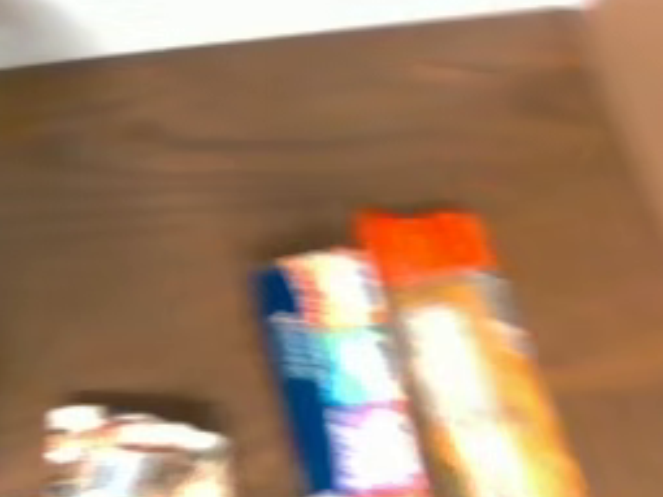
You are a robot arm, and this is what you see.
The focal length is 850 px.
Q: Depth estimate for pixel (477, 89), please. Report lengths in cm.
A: 73.8 centimetres
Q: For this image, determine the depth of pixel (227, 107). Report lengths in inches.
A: 26.5 inches
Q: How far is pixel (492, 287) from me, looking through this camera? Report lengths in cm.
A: 62.6 centimetres
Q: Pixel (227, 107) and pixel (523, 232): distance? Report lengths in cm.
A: 24.7 centimetres
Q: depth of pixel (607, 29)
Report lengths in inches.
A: 29.8 inches
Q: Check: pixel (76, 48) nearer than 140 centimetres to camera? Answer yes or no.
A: Yes
